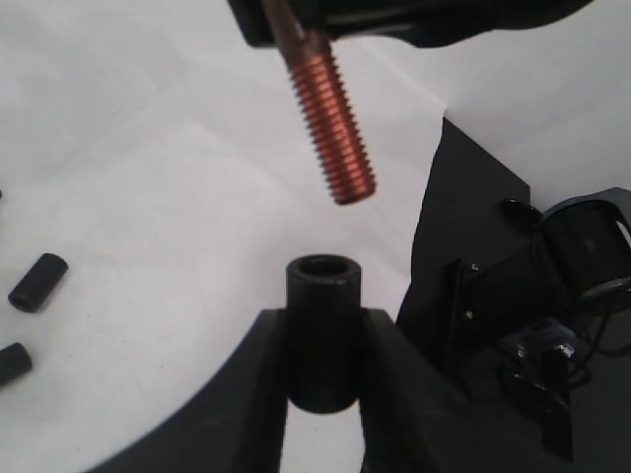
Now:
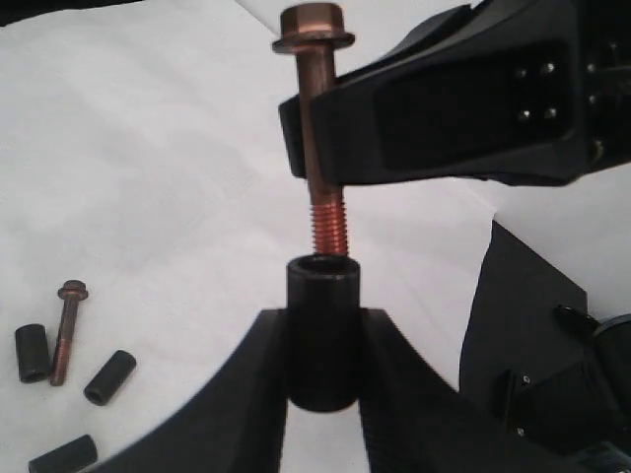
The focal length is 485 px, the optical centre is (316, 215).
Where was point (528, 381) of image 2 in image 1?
[477, 269]
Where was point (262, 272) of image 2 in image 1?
[206, 170]
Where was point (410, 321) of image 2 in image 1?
[363, 218]
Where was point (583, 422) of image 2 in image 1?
[530, 302]
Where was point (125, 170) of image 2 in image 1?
[34, 54]
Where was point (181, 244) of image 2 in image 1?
[110, 140]
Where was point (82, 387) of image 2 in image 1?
[6, 294]
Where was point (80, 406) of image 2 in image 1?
[6, 314]
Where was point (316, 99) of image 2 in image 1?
moved
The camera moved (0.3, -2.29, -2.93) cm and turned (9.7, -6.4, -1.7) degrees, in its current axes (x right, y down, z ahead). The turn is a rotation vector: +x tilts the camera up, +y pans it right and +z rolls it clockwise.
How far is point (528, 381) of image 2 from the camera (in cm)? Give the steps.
Match in image 1: (477, 269)
Lens distortion: small
Without the rotation = (477, 269) rotated by (-9.7, 6.4, 1.7) degrees = (544, 365)
Disparity in x = 544 - 528 = 16 px
Pixels from centre = 544 - 316 = 228 px
Depth = (focal length * move right - pixels from centre * move ahead) / disparity = (485 * 0.3 - 228 * (-2.93)) / 16 = (145.5 - (-668.04)) / 16 = 813.54 / 16 = 50.8 cm
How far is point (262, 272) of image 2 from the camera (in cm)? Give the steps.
Match in image 1: (206, 170)
Lens distortion: small
Without the rotation = (206, 170) rotated by (-9.7, 6.4, 1.7) degrees = (262, 250)
Disparity in y = 250 - 272 = -22 px
Pixels from centre = 250 - 215 = 35 px
Depth = (focal length * move down - pixels from centre * move ahead) / disparity = (485 * (-2.29) - 35 * (-2.93)) / (-22) = (-1110.65 - (-102.55)) / (-22) = -1008.1 / (-22) = 45.8 cm
